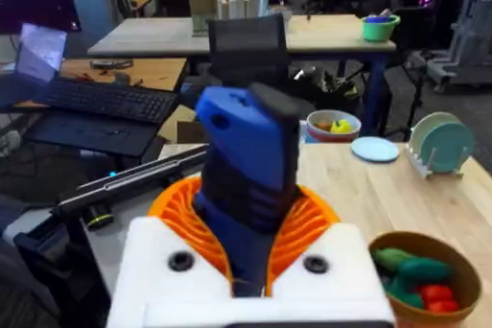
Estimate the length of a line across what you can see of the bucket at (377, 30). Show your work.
Actual span ~ 18.1 cm
Opposite edges: (363, 30), (394, 27)
Span in pixels = sqrt((394 - 363)**2 + (30 - 27)**2) = 31 px
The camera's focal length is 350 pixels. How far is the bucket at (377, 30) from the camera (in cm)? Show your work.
Distance from the camera = focal length * actual span / span in pixels = 350 * 18.1 / 31 = 204.4 cm
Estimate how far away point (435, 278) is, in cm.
46.2
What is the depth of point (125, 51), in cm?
213.9
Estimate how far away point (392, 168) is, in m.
0.822
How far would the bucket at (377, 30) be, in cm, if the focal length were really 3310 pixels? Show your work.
Distance from the camera = focal length * actual span / span in pixels = 3310 * 18.1 / 31 = 1932.6 cm
